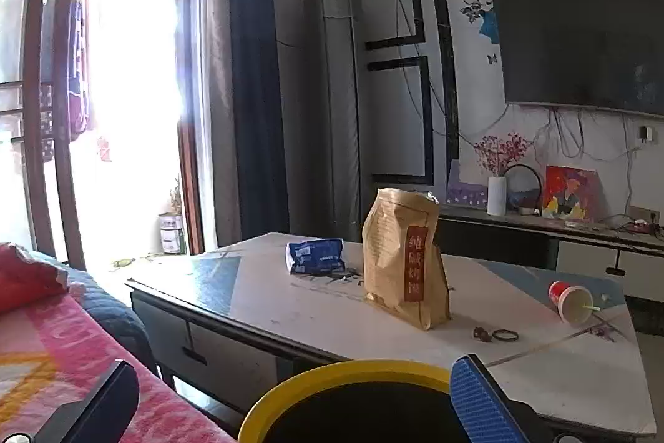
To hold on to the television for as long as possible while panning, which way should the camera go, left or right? right
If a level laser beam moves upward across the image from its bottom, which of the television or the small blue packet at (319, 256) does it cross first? the small blue packet
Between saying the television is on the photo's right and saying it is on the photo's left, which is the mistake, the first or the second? the second
